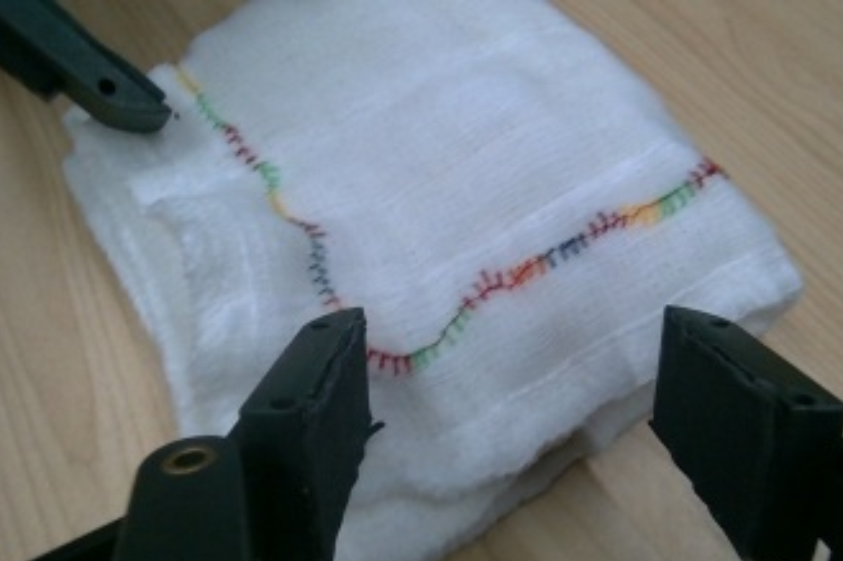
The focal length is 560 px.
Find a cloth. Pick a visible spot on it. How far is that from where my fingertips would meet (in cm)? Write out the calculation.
Where the fingertips would meet: at (509, 339), depth ≈ 11.2 cm
Cloth: at (418, 162), depth ≈ 12.6 cm
Ahead = object depth - fingertip depth = 12.6 - 11.2 = 1.4 cm
Right of the fingertips ≈ -1.9 cm
Down from the fingertips ≈ -3.9 cm
Distance = √(ahead² + right² + down²) = √(1.4² + (-1.9)² + (-3.9)²) = 4.6 cm
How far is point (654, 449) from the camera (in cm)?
12.8
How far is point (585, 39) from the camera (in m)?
0.141
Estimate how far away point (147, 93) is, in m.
0.127
